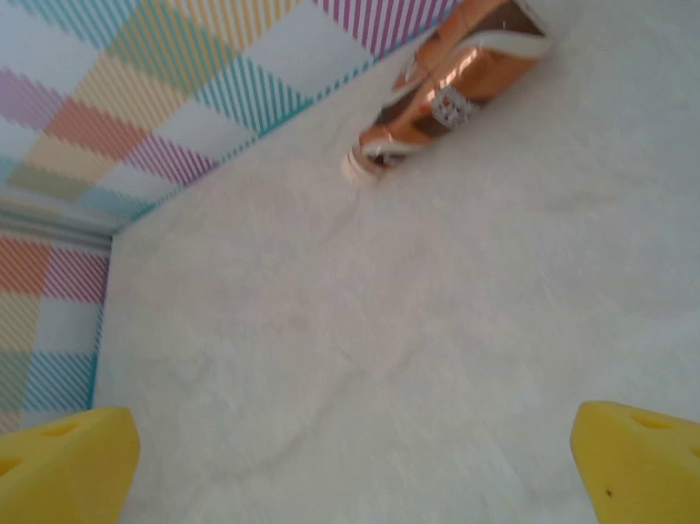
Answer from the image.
Measured in 3D, the distance from the spot at column 433, row 104 to the spot at column 588, row 342 is 17 cm.
From the viewpoint of this photo, the spot at column 433, row 104 is 28 cm away.
The estimated distance from the spot at column 382, row 469 to the spot at column 115, row 234 is 67 cm.
The estimated depth of the spot at column 47, row 470 from the camera is 7 cm.
The distance from the spot at column 386, row 138 to the spot at column 461, row 446 is 21 cm.
